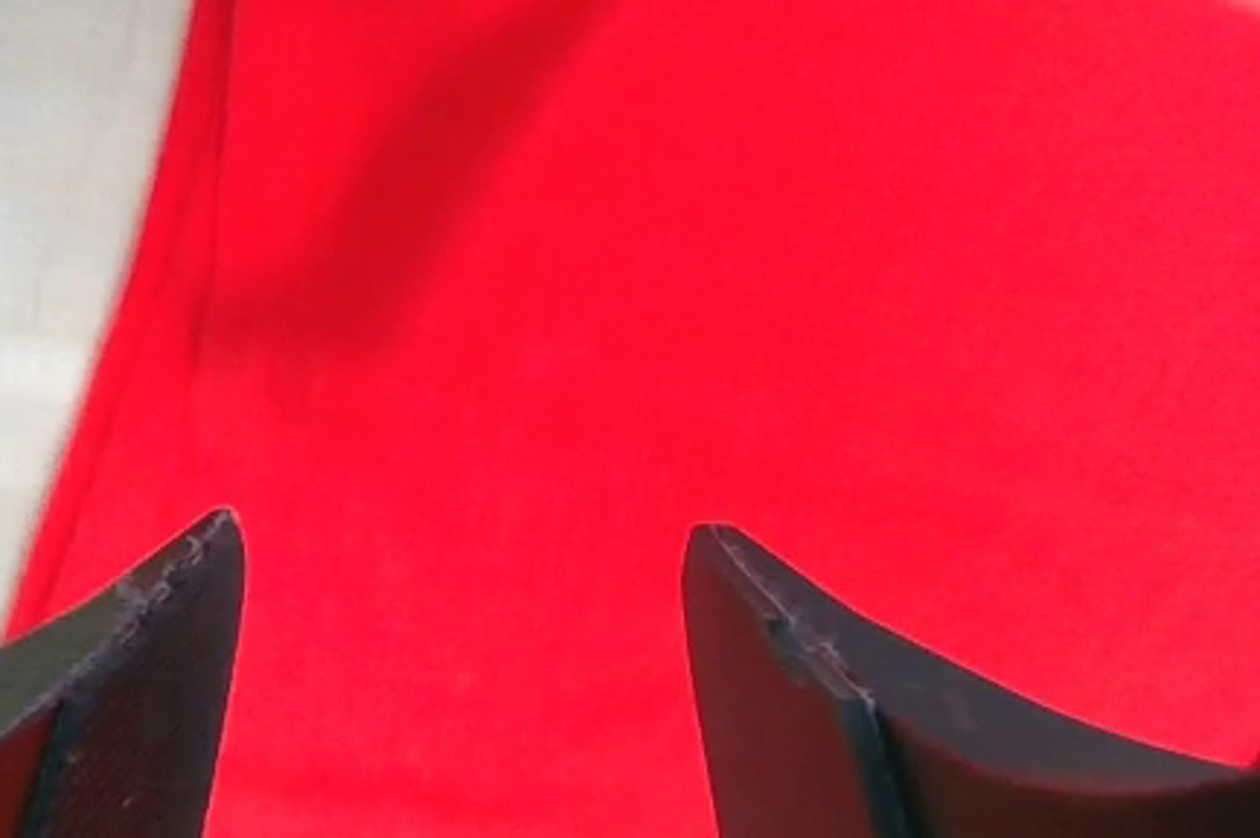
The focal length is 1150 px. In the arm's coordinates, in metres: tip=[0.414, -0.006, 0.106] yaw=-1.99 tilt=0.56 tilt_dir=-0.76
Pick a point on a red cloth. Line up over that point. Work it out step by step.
Red cloth: pixel (653, 164)
Going straight down, the gripper lands at: (383, 333)
Offset right in the picture ~ 0.055 m
Offset up in the picture ~ 0.032 m
Picture right, in the arm's axes = (cos(yaw), sin(yaw)) = (cos(-1.99), sin(-1.99)) = (-0.407, -0.913)
Picture up, in the arm's axes = (-sin(yaw), cos(yaw)) = (0.913, -0.407)
Move = offset right * picture right + offset up * picture up = 0.055 * (-0.407, -0.913) + 0.032 * (0.913, -0.407) = (0.007, -0.063) m
Target = tip + move = (0.414, -0.006) + (0.007, -0.063) = (0.421, -0.069) m
Length of the move = sqrt(0.007**2 + (-0.063)**2) = 0.063 m
Lined up before the move (within 0.02 m)? 0.063 >= 0.02, so no
